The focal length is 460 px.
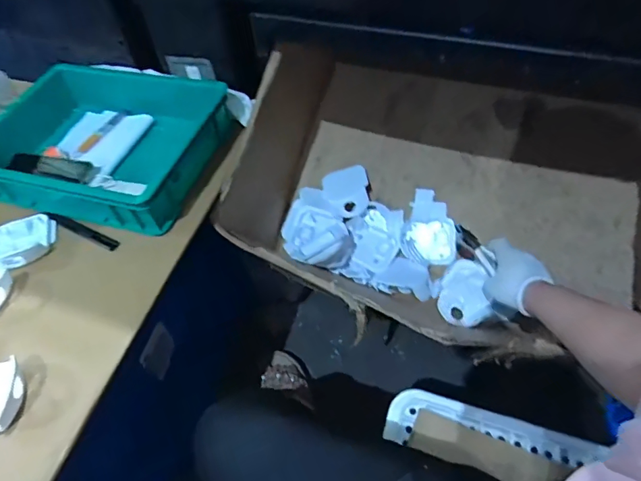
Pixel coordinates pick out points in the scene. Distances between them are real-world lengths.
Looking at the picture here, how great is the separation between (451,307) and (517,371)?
216 millimetres

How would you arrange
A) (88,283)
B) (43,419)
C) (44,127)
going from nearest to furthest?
(43,419) < (88,283) < (44,127)

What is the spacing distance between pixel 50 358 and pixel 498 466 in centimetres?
58.1

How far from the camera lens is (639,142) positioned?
0.76 metres

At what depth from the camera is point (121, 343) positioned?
548 millimetres

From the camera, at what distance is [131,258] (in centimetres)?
62.4

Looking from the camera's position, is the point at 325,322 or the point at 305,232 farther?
the point at 325,322

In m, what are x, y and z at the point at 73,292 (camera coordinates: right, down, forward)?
(-0.322, 0.068, 0.596)

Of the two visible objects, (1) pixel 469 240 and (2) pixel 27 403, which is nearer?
(2) pixel 27 403

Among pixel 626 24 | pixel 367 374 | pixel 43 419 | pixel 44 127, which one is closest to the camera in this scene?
pixel 43 419

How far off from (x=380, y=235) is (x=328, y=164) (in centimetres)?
18.6

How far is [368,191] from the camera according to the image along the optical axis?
88.9 cm

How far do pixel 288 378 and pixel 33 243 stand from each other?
21.61 inches

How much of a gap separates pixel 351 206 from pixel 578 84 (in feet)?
1.38

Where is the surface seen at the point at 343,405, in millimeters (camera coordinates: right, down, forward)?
(51, 361, 1012)

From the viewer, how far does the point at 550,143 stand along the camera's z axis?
0.88 meters

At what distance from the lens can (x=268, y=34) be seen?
682mm

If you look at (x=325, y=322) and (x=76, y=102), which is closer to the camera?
(x=76, y=102)

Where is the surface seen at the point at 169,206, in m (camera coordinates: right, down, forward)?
(-0.211, -0.049, 0.638)

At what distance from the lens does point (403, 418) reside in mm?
675

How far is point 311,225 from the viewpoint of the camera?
2.755 feet

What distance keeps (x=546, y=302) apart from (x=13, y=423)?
0.62 meters

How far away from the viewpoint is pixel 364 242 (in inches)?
34.73
